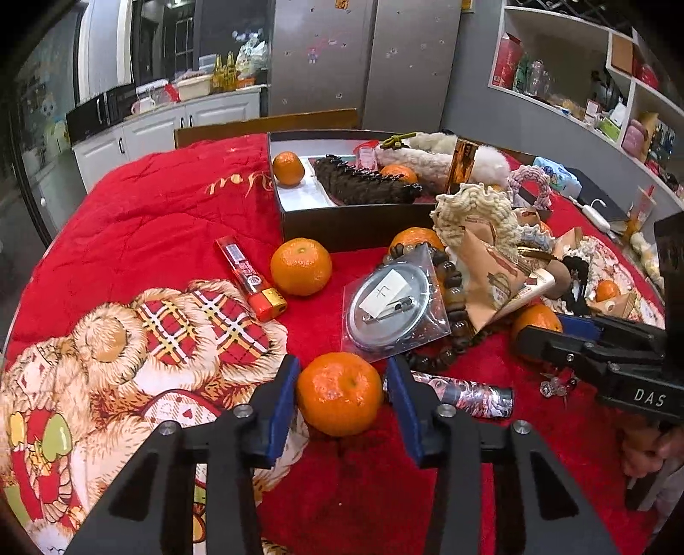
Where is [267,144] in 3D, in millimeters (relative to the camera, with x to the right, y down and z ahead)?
(-84, -167, 250)

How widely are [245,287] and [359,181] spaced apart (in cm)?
12.5

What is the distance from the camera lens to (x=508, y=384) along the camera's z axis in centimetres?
13.0

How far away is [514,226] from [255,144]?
38.8 centimetres

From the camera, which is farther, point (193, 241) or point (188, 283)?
point (193, 241)

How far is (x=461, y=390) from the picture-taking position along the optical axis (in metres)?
0.120

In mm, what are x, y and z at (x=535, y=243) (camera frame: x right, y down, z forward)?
(163, -42, 176)

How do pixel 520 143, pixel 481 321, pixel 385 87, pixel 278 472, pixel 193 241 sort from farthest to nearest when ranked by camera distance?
1. pixel 385 87
2. pixel 520 143
3. pixel 193 241
4. pixel 481 321
5. pixel 278 472

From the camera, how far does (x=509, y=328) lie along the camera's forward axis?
16.0 cm

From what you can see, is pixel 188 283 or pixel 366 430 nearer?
pixel 366 430

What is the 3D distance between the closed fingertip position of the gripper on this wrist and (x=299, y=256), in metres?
0.065

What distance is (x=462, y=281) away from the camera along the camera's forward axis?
127 mm

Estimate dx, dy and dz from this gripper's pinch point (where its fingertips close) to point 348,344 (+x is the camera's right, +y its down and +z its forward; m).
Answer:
(0.003, -0.007, 0.010)

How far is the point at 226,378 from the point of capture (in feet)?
0.396

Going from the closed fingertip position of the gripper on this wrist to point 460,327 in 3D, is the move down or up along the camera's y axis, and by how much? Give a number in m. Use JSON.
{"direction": "up", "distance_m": 0.018}

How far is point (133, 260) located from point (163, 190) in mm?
132

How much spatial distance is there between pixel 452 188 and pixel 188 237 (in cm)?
23.8

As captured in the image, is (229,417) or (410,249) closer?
(229,417)

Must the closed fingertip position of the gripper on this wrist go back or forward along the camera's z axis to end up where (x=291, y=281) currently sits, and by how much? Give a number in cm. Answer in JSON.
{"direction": "forward", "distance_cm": 2.1}

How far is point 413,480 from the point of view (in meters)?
0.095

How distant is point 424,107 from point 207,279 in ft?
4.613

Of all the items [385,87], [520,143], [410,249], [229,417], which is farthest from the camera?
[385,87]

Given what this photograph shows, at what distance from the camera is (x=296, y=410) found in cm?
11.2

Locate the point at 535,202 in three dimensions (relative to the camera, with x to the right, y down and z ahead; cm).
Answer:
(23.5, -11.1, 24.1)

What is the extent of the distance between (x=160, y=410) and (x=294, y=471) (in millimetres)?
76

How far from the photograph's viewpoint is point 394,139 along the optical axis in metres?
0.253

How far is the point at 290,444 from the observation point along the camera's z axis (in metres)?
0.103
